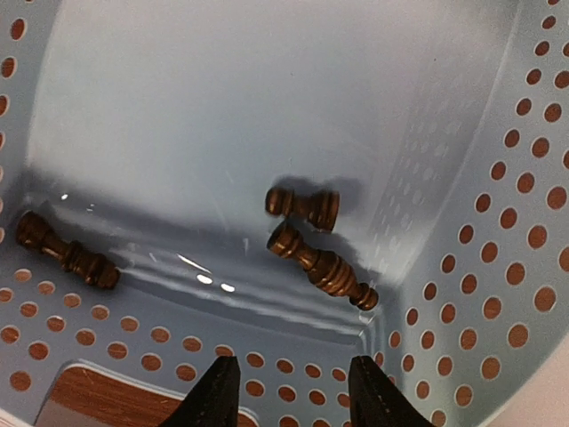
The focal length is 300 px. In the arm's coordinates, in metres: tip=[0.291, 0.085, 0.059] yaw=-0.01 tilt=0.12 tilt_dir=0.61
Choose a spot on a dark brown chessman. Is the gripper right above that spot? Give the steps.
Dark brown chessman: pixel (329, 271)
Where the gripper would land: (283, 294)
Gap right in the image ≈ 0.019 m
Gap up in the image ≈ 0.016 m
Image right, in the arm's axes = (cos(yaw), sin(yaw)) = (cos(-0.01), sin(-0.01)) = (1.000, -0.010)
Image up, in the arm's axes = (-sin(yaw), cos(yaw)) = (0.010, 1.000)
Move = gap right × image right + gap up × image up = 0.019 × (1.000, -0.010) + 0.016 × (0.010, 1.000) = (0.019, 0.016) m
Goal = tip + move = (0.291, 0.085) + (0.019, 0.016) = (0.310, 0.101) m
Distance to move = √(0.019² + 0.016²) = 0.025 m
Lined up (within 0.02 m)? 0.025 ≥ 0.02, so no
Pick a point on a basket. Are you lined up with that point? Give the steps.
Basket: pixel (155, 117)
Where the gripper would land: (283, 294)
Gap right in the image ≈ -0.047 m
Gap up in the image ≈ 0.083 m
Image right, in the arm's axes = (cos(yaw), sin(yaw)) = (cos(-0.01), sin(-0.01)) = (1.000, -0.010)
Image up, in the arm's axes = (-sin(yaw), cos(yaw)) = (0.010, 1.000)
Move = gap right × image right + gap up × image up = -0.047 × (1.000, -0.010) + 0.083 × (0.010, 1.000) = (-0.046, 0.083) m
Goal = tip + move = (0.291, 0.085) + (-0.046, 0.083) = (0.245, 0.168) m
Distance to move = √((-0.046)² + 0.083²) = 0.095 m
Lined up (within 0.02 m)? 0.095 ≥ 0.02, so no
